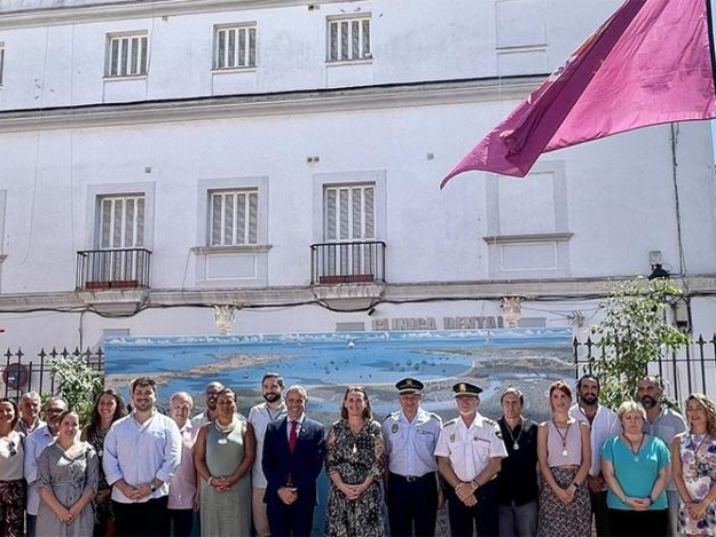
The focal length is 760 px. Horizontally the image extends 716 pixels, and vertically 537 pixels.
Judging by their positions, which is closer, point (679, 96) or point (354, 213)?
point (679, 96)

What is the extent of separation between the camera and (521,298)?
518 inches

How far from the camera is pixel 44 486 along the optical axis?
6.00 m

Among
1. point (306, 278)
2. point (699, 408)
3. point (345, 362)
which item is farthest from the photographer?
point (306, 278)

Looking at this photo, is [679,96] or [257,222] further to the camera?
[257,222]

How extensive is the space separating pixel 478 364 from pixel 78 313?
8.94 m

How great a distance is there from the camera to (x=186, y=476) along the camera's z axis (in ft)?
21.7

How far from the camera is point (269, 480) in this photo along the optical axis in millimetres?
6465

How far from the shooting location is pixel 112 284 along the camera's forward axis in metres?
14.1

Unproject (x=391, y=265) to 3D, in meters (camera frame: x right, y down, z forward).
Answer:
(0.60, -0.06, 13.70)

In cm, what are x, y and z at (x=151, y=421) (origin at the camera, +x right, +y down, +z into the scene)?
(-172, 128, 635)

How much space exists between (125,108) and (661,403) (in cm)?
1143

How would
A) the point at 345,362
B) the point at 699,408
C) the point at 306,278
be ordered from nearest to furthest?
the point at 699,408, the point at 345,362, the point at 306,278

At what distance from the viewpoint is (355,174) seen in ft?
46.1

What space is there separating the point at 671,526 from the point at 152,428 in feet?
14.1

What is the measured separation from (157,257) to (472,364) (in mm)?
7904

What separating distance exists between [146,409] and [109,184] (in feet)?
30.6

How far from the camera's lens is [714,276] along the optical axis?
41.9ft

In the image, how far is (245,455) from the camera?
6.55 metres

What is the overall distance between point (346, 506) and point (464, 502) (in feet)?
3.14

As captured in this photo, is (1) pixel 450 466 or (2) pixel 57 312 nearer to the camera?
(1) pixel 450 466

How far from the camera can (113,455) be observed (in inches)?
245

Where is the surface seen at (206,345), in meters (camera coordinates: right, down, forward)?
(-1.76, 0.89, 8.85)
